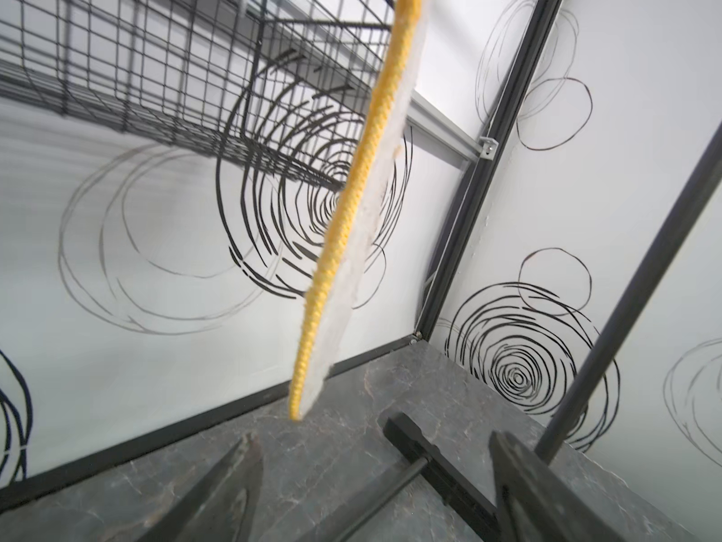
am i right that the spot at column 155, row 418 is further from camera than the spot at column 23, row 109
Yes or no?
yes

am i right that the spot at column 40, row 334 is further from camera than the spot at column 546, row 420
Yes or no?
no

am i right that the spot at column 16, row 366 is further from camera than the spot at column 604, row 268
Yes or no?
no

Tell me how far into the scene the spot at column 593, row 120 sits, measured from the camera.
approximately 48.6 cm

